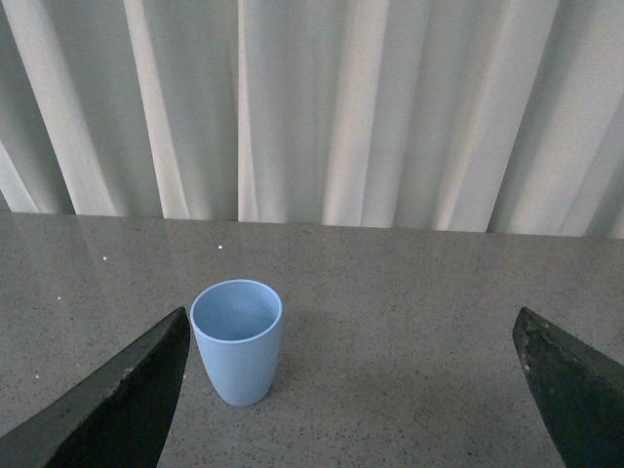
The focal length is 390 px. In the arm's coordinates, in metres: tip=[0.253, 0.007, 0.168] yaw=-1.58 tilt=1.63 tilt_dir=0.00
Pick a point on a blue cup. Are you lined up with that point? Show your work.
Blue cup: pixel (236, 352)
Where the gripper would land, going straight down: below the picture
Gap right in the picture ≈ -0.065 m
Gap up in the picture ≈ 0.157 m
Picture right, in the arm's axes = (cos(yaw), sin(yaw)) = (cos(-1.58), sin(-1.58)) = (-0.009, -1.000)
Picture up, in the arm's axes = (-sin(yaw), cos(yaw)) = (1.000, -0.009)
Move = gap right · picture right + gap up · picture up = -0.065 · (-0.009, -1.000) + 0.157 · (1.000, -0.009) = (0.158, 0.064) m
Target = tip + move = (0.253, 0.007) + (0.158, 0.064) = (0.411, 0.071) m
Length of the move = √(0.158² + 0.064²) = 0.170 m
Lined up (within 0.02 m)? 0.170 ≥ 0.02, so no
